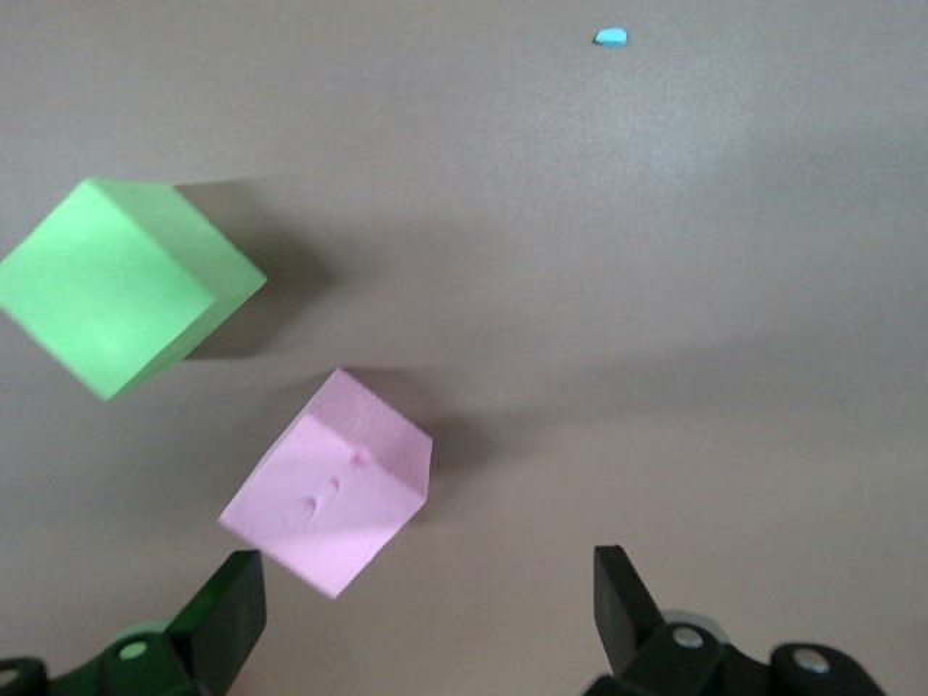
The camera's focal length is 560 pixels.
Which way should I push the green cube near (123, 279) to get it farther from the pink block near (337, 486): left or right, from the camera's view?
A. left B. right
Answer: A.
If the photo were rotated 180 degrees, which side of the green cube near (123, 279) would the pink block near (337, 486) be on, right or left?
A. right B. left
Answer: B.
